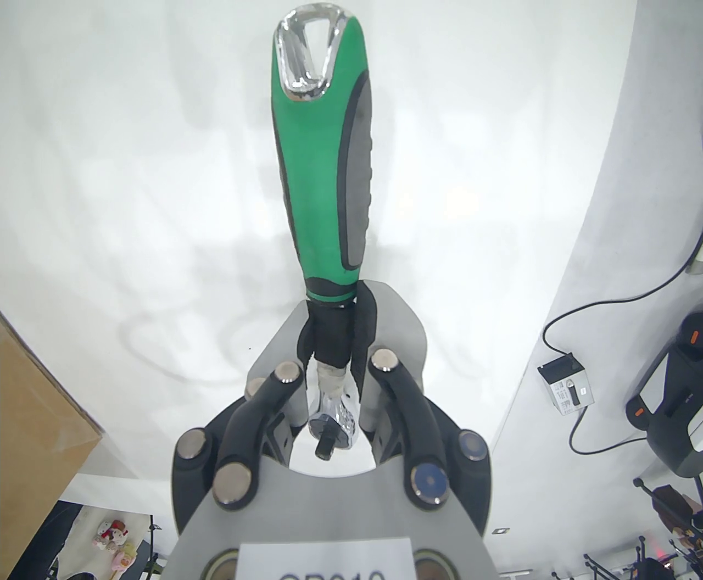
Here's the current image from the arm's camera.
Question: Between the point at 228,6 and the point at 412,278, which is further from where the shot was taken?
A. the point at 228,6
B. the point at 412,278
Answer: B. the point at 412,278

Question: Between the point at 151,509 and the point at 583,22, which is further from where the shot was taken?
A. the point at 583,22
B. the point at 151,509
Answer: B. the point at 151,509

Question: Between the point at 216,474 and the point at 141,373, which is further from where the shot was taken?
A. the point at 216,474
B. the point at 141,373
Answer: B. the point at 141,373

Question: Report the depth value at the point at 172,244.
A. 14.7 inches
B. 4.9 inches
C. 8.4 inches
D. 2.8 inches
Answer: B. 4.9 inches

